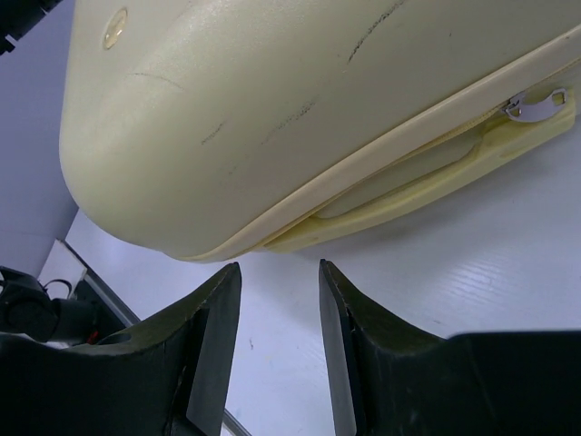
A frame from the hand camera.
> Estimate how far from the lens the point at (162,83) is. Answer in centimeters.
I'd estimate 16.8 centimeters.
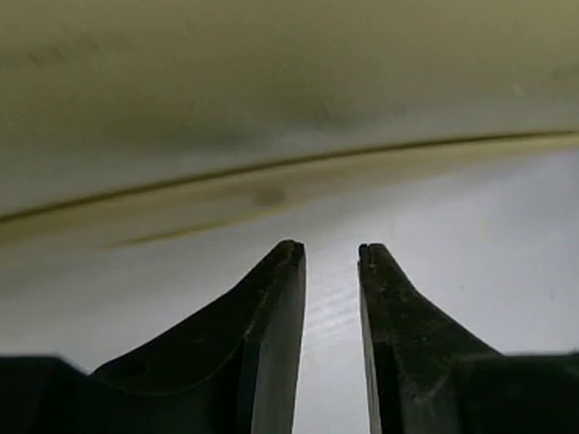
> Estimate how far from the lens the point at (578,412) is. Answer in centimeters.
I'd estimate 3.1 centimeters.
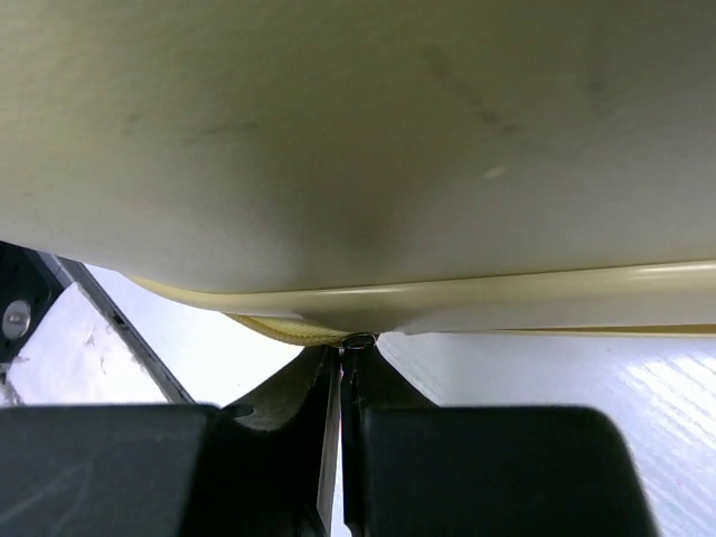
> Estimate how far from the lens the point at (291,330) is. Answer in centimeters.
I'd estimate 12.1 centimeters.
